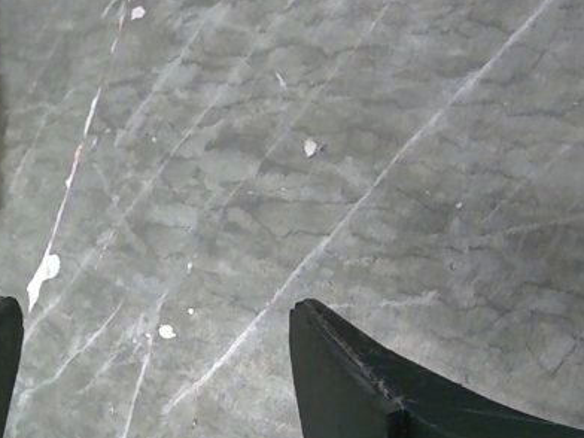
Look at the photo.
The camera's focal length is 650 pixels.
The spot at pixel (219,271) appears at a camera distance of 0.25 m.
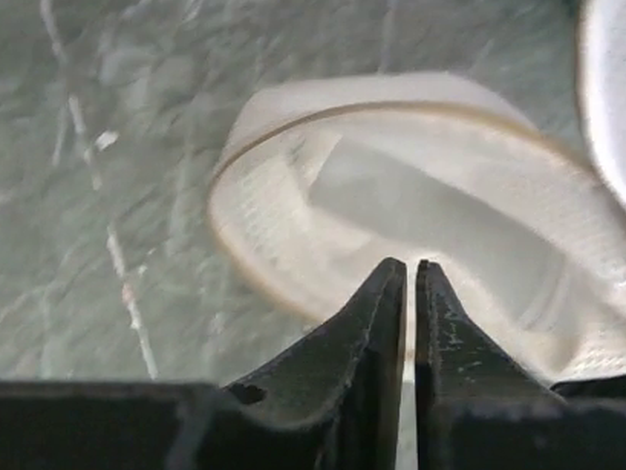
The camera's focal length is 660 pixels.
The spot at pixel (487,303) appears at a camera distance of 0.27 m.
